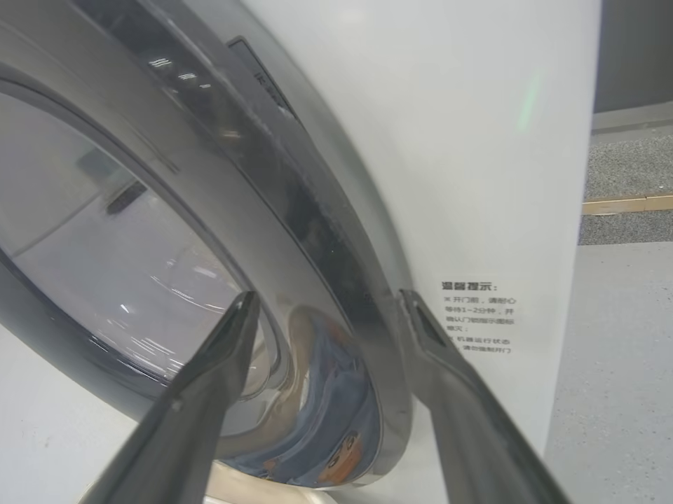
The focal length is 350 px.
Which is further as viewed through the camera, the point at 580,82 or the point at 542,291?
the point at 542,291

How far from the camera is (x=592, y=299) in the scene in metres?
0.702

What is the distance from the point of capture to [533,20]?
0.331 feet

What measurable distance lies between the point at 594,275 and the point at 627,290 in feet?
0.225

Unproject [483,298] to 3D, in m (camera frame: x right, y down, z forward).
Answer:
(0.069, 0.022, 0.163)

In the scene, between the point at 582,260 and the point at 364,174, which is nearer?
the point at 364,174

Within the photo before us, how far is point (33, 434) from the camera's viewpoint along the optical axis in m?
0.880

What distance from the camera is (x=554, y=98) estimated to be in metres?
0.110

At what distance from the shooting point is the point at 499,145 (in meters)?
0.123

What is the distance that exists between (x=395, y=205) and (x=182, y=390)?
0.363 ft

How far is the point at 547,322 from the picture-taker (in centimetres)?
16.1

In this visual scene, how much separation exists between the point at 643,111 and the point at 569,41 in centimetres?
114.6

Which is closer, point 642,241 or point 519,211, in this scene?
point 519,211

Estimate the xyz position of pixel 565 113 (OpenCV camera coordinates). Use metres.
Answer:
(0.072, -0.044, 0.112)

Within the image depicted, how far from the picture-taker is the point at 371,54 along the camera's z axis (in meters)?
0.119

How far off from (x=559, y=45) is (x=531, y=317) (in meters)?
0.111

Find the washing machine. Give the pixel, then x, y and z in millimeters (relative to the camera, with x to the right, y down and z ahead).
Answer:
[477, 141], at (49, -39, 125)

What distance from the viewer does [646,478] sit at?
0.440 metres
